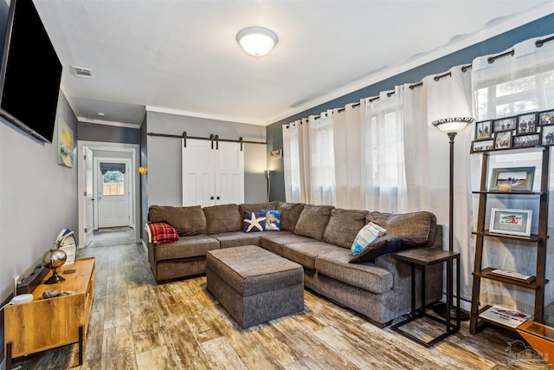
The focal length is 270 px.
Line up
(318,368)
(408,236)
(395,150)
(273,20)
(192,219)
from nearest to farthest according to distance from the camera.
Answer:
(318,368)
(273,20)
(408,236)
(395,150)
(192,219)

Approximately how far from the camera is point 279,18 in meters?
2.13

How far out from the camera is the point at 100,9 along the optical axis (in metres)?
2.00

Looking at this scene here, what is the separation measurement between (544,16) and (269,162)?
14.0 ft

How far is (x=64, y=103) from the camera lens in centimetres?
386

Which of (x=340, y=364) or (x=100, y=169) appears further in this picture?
(x=100, y=169)

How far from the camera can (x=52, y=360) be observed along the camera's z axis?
1.86 m

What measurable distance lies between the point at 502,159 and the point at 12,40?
351 centimetres

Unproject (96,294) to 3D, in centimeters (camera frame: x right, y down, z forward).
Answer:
(-199, 120, 300)

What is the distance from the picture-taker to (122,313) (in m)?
2.55

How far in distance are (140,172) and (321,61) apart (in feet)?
13.3

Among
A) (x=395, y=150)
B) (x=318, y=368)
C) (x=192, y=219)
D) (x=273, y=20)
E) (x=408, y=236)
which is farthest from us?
(x=192, y=219)

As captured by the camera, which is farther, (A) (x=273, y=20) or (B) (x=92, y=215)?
(B) (x=92, y=215)

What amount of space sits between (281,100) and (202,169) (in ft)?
6.21

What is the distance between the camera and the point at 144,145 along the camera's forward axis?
4.86 meters

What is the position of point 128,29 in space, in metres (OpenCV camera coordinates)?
(-1.23, -1.29, 2.26)

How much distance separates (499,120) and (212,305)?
3001 millimetres

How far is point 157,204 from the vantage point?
4.57 meters

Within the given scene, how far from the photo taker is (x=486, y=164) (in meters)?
2.20

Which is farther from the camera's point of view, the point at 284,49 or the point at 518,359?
the point at 284,49

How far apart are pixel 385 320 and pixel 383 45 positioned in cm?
246

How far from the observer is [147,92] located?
12.4ft

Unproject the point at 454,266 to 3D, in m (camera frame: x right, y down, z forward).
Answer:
(1.70, 0.78, 2.61)
